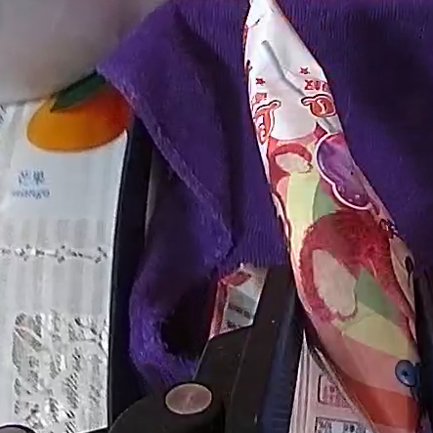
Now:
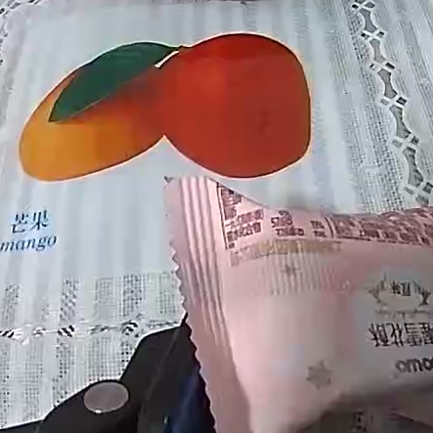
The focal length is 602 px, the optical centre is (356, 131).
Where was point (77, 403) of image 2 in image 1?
on the gripper
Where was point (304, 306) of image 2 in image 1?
out of view
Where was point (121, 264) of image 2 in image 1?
out of view
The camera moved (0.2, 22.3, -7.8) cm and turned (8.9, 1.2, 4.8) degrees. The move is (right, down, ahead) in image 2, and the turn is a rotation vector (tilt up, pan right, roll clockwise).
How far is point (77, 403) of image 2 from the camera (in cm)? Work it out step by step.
In image 1: it moves with the camera, so can't triangulate
Estimated depth ≈ 7.2 cm
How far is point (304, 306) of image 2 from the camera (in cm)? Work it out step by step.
In image 1: out of view, so can't triangulate
Estimated depth ≈ 9.5 cm
